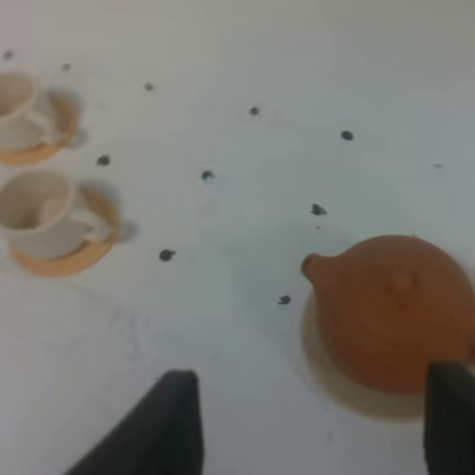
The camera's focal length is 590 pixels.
[request] If you rotated this photo by 180 degrees, would the disc at (x=360, y=398) be the higher of the two, compared with the teapot at (x=393, y=313)?
[reply] yes
[request] Of the two sideways gaps around the disc at (x=360, y=398), is the gap to the left border the smaller one?
[reply] no
